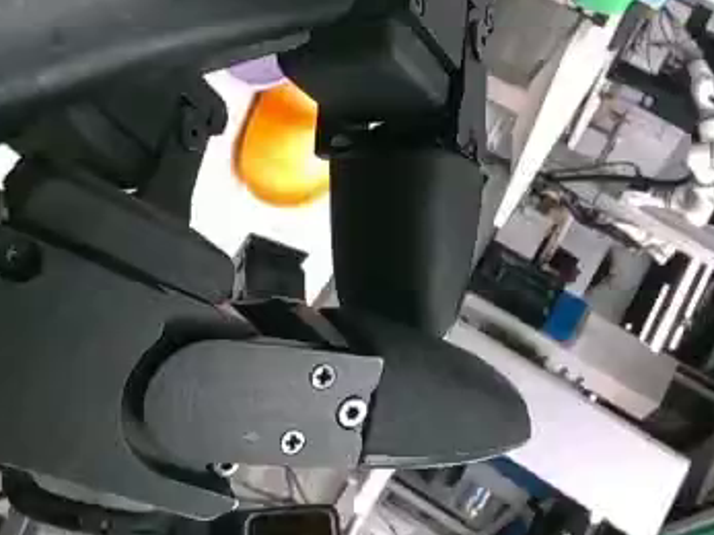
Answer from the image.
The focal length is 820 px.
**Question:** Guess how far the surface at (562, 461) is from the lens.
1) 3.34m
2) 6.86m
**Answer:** 1

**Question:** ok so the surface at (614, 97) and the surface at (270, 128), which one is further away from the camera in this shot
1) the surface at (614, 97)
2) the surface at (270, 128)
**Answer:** 1

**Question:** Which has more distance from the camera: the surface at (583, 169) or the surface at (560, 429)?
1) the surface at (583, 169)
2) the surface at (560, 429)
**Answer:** 2

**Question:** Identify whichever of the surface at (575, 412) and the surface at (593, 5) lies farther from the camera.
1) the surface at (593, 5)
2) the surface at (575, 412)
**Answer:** 2

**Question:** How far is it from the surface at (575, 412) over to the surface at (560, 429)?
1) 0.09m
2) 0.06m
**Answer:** 1

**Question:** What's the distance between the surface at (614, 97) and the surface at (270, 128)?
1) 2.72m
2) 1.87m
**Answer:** 1

